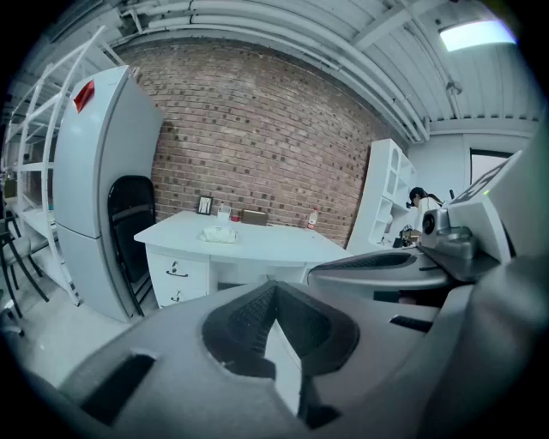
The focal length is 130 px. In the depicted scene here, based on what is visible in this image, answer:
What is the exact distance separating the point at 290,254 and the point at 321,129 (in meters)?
1.207

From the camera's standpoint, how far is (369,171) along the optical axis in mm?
1274

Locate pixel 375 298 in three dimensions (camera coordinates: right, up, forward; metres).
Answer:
(0.062, -0.050, 0.059)

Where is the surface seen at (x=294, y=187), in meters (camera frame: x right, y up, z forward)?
(0.185, 0.280, 1.156)

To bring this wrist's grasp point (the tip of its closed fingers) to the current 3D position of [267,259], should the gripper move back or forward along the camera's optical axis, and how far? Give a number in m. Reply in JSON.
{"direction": "forward", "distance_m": 0.445}

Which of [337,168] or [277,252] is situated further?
[337,168]

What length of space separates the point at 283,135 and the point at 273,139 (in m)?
0.106

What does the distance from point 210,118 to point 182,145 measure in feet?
1.013

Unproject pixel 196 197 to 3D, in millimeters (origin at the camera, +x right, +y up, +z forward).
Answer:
(-633, 164, 947)

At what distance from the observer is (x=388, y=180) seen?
1097 mm

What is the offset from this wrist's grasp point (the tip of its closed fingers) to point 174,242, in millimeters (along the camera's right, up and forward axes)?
(-437, -51, 362)

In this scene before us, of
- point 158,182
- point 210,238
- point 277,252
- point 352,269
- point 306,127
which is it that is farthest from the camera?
point 306,127

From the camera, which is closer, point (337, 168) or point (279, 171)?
point (279, 171)

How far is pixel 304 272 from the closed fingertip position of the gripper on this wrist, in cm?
63.5

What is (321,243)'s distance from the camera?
0.899 metres

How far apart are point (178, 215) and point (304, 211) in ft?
3.482

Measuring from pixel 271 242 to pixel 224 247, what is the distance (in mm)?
285

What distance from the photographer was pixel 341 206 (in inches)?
53.71

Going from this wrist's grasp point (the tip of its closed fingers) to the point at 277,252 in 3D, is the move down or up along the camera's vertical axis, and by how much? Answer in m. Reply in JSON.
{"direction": "down", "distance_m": 0.120}

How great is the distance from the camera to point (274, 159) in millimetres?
1045

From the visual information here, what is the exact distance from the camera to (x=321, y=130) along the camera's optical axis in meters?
1.092

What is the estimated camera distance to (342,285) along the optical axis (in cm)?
7.9

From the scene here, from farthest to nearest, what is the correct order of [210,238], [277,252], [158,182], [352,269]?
1. [158,182]
2. [277,252]
3. [210,238]
4. [352,269]

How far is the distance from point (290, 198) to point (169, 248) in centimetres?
98.1

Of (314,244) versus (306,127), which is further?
(306,127)

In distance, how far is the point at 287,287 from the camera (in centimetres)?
9.6

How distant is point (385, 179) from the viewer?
1.085m
